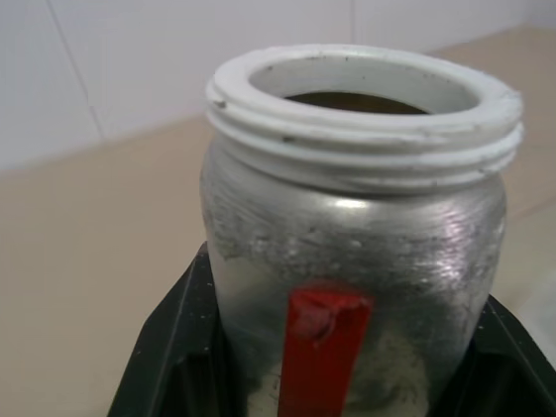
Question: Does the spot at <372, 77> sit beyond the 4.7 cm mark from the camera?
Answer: Yes.

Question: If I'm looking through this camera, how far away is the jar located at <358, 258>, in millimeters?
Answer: Approximately 53 mm.

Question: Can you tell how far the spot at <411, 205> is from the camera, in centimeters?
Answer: Close to 5.2 cm.

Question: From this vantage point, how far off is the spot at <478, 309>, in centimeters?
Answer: About 5.8 cm from the camera.

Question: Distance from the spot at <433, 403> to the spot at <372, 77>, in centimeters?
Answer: They're about 5.6 cm apart.

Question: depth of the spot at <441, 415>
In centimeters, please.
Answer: Somewhere near 6.6 cm.

